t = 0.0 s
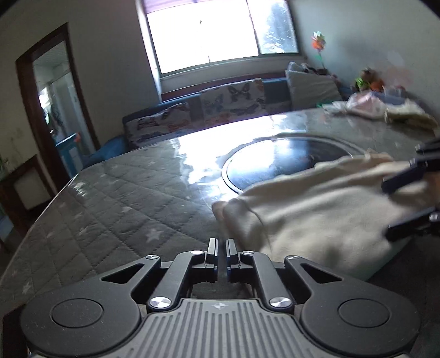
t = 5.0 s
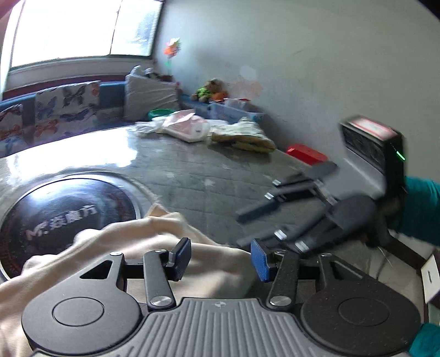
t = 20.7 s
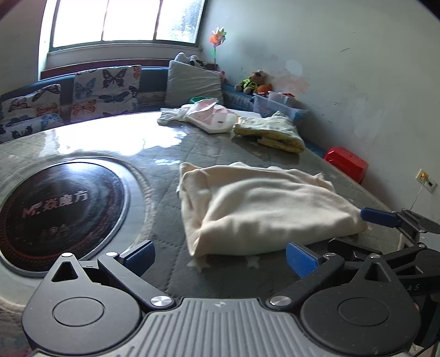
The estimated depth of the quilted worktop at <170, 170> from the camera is 0.33 metres.
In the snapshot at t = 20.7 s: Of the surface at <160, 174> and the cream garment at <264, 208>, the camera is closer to the cream garment at <264, 208>.
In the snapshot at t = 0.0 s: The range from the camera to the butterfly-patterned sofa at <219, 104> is 1.79 metres.
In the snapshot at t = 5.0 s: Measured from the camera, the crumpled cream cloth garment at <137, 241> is 0.20 metres away.
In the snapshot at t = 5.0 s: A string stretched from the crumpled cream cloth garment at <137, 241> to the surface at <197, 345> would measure 0.18 metres.
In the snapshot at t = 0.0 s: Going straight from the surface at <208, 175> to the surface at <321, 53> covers 2.77 metres.
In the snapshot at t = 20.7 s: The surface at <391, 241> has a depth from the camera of 0.28 metres.
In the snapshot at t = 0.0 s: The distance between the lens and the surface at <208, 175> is 0.35 metres.
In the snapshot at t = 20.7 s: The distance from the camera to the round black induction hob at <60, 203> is 0.22 metres.
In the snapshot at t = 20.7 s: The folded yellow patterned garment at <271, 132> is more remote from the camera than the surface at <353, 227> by 0.23 metres.
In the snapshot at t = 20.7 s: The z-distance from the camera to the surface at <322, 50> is 1.24 metres.
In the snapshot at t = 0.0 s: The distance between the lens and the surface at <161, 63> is 2.36 metres.
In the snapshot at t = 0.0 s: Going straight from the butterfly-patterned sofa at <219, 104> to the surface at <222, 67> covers 0.97 metres.
